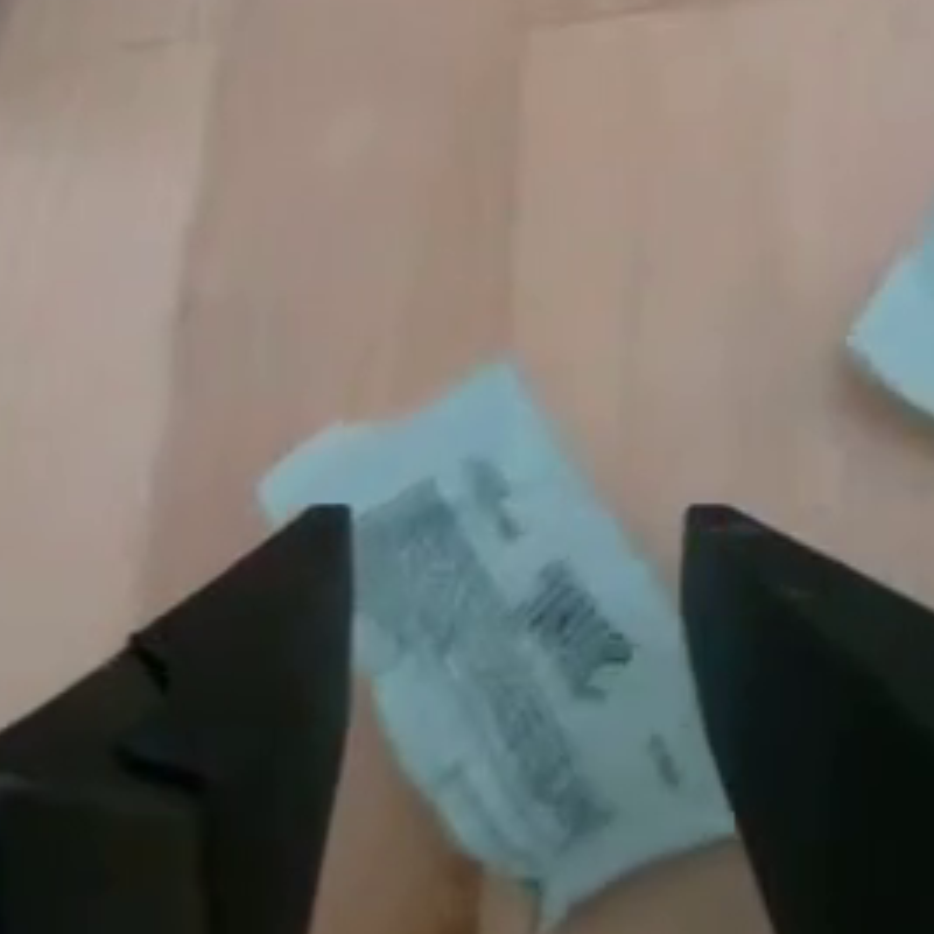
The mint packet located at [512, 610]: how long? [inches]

2.2 in.

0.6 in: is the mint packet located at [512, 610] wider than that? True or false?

True.

